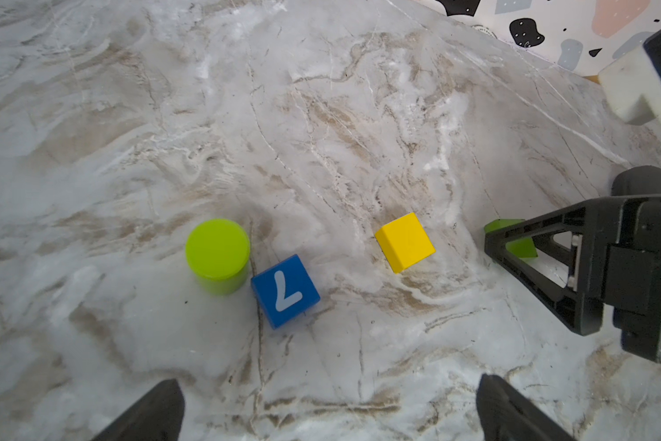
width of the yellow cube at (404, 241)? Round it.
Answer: 0.03 m
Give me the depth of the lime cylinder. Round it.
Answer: Maybe 0.15 m.
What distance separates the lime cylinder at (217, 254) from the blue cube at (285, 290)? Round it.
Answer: I'd say 0.04 m.
